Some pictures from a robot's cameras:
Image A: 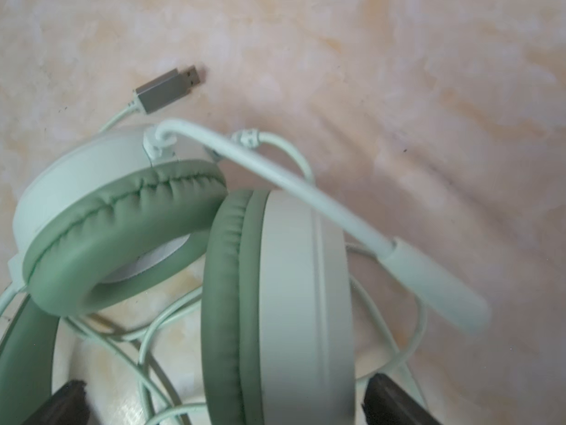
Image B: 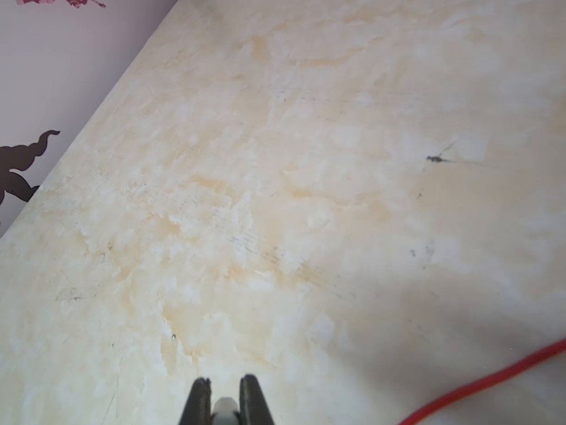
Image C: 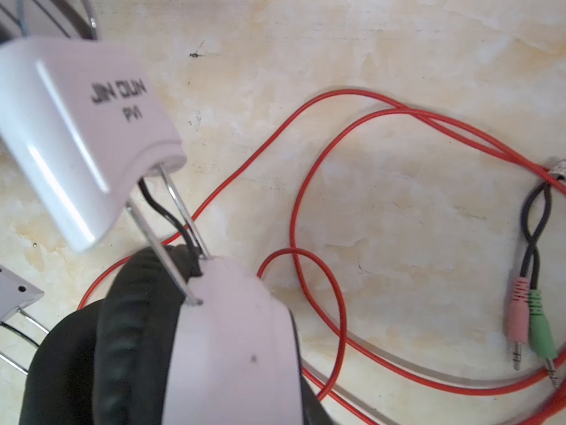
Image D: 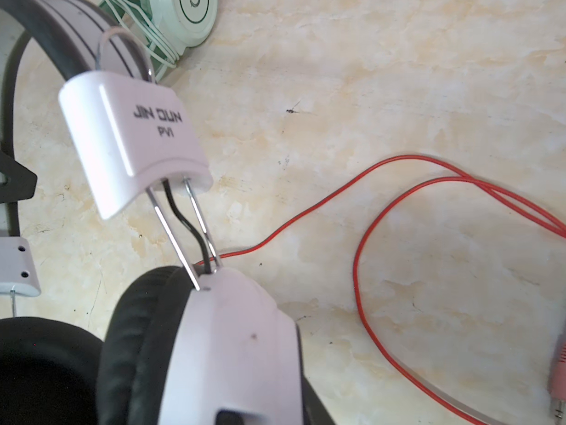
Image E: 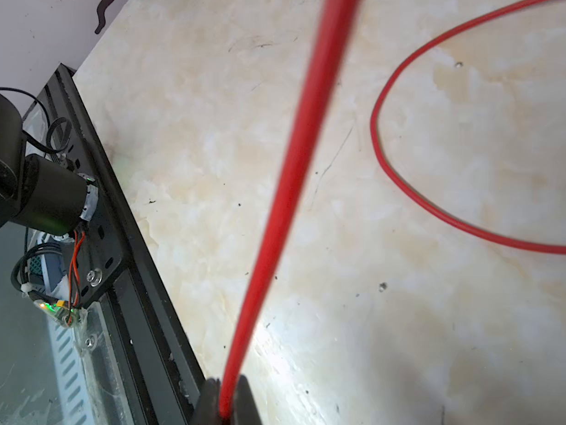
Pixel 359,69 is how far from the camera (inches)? Depth: 8.8 in.
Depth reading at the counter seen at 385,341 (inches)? 6.5 in or so.
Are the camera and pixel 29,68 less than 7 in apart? no
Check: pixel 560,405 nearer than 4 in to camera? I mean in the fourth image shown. no
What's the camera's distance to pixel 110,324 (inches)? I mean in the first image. Approximately 7.1 in.
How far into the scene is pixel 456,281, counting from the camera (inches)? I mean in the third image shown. Pixel 456,281 sits about 8.5 in away.
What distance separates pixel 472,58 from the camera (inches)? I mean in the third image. Looks like 9.6 in.
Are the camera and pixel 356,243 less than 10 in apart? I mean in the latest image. yes
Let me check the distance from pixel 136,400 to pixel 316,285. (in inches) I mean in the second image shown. Approximately 5.9 in.
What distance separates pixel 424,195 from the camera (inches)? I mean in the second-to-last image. The depth is 11.4 in.
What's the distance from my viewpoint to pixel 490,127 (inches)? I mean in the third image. Pixel 490,127 sits about 9.2 in away.
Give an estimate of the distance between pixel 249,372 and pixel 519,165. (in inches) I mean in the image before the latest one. Somewhere around 11.6 in.
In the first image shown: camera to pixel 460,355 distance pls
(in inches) 7.1 in, roughly.
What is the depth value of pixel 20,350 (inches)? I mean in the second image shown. About 11.1 in from the camera.
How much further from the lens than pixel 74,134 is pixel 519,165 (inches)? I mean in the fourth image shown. 8.8 in farther.
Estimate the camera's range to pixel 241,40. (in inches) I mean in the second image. I'd say 15.2 in.
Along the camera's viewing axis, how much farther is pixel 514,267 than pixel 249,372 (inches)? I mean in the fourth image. Something like 7.5 in.
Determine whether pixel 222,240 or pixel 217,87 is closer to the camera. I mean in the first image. Should be pixel 222,240.
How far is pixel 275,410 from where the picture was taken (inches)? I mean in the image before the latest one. I'd estimate 2.7 in.
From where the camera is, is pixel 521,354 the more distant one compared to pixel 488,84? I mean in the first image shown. no
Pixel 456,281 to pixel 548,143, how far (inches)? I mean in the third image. Best guess: 4.0 in.
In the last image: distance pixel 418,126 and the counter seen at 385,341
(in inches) 4.4 in or so.
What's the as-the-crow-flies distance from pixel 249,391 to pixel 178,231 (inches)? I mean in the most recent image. approx 7.0 in
